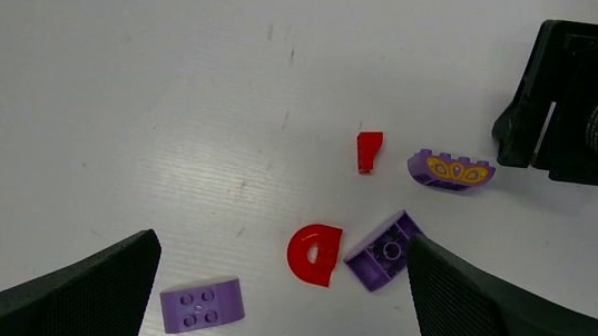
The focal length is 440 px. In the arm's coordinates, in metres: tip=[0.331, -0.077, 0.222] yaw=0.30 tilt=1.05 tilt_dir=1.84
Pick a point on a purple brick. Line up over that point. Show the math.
Purple brick: pixel (206, 303)
Going straight down, the gripper lands at: (277, 253)
Gap right in the picture ~ -0.054 m
Gap up in the picture ~ -0.038 m
Picture right, in the arm's axes = (cos(yaw), sin(yaw)) = (cos(0.30), sin(0.30)) = (0.955, 0.296)
Picture up, in the arm's axes = (-sin(yaw), cos(yaw)) = (-0.296, 0.955)
Move = gap right * picture right + gap up * picture up = -0.054 * (0.955, 0.296) + (-0.038) * (-0.296, 0.955) = (-0.040, -0.052) m
New position = tip + move = (0.331, -0.077) + (-0.040, -0.052) = (0.291, -0.129) m
Distance to move = sqrt((-0.040)**2 + (-0.052)**2) = 0.066 m
Lined up to begin with (within 0.02 m)? 0.066 >= 0.02, so no
